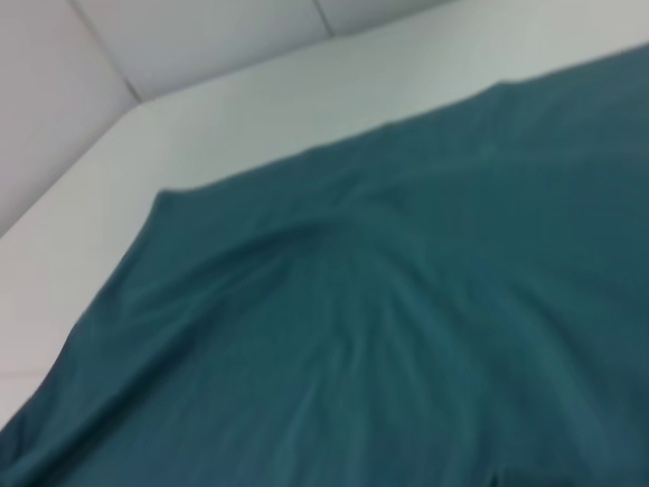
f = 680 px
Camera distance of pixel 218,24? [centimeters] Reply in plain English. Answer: The distance between the lens and pixel 218,24 is 96.2 centimeters.
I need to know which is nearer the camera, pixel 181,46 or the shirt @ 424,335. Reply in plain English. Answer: Between pixel 181,46 and the shirt @ 424,335, the one closer to the camera is the shirt @ 424,335.
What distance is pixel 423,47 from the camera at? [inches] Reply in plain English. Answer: Measured from the camera, pixel 423,47 is 29.7 inches away.
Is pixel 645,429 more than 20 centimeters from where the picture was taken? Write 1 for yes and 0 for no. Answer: 1
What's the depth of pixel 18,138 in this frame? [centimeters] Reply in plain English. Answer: The z-distance from the camera to pixel 18,138 is 96.2 centimeters.
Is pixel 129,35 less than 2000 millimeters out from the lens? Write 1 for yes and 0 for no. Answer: 1
